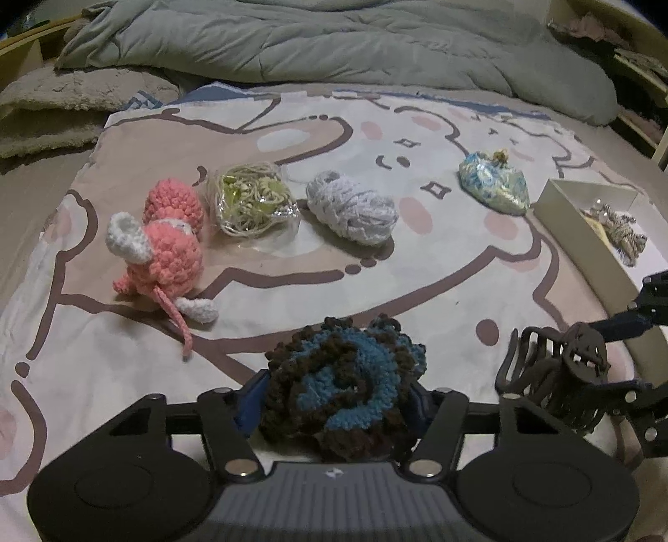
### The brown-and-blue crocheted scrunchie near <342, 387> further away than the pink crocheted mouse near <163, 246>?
no

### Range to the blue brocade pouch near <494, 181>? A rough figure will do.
285 mm.

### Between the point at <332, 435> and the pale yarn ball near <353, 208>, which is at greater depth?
Probably the pale yarn ball near <353, 208>.

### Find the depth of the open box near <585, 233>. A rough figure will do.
Somewhere near 236 mm.

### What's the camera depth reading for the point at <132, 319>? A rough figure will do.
Depth: 184 mm.

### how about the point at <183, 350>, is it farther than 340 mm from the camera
no

